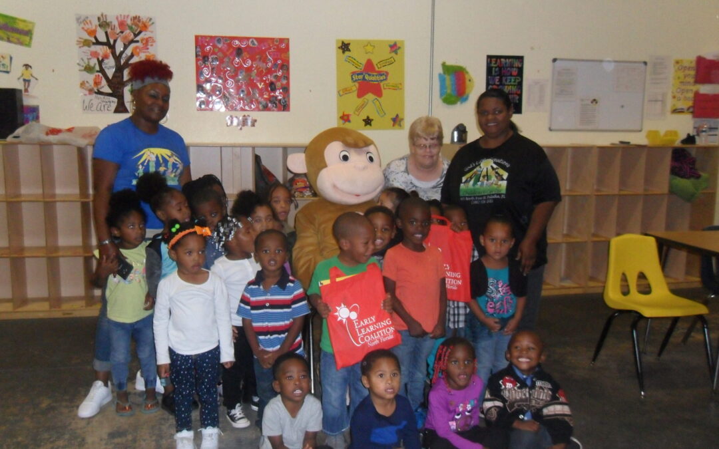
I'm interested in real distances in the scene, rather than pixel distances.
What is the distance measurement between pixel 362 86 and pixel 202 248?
2850 millimetres

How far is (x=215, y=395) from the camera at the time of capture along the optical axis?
242 centimetres

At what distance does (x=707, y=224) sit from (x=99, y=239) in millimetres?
5138

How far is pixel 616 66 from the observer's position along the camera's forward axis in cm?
524

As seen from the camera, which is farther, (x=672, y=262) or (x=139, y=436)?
(x=672, y=262)

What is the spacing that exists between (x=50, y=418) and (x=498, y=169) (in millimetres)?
2456

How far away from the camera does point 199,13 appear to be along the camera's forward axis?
4.48 meters

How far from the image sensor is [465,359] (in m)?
2.25

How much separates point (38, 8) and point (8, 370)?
2698mm

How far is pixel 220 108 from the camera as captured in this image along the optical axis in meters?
4.61

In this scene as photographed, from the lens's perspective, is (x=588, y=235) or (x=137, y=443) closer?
(x=137, y=443)

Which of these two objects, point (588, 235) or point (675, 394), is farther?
point (588, 235)

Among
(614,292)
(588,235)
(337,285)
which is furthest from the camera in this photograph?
(588,235)

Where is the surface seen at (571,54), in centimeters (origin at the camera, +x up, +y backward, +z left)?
(153, -515, -192)

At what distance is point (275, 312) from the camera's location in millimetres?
2379

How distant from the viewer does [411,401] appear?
258 centimetres

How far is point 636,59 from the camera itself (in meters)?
5.28

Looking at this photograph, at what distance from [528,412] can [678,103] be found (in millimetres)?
4353

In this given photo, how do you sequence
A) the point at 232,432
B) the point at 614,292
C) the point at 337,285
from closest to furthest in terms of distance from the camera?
the point at 337,285
the point at 232,432
the point at 614,292

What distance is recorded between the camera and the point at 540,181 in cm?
262

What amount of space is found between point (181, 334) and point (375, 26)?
3321 mm

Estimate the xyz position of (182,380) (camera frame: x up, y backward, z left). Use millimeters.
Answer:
(-645, -2359, 732)

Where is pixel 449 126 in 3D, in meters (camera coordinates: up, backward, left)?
(0.86, -5.02, -0.79)
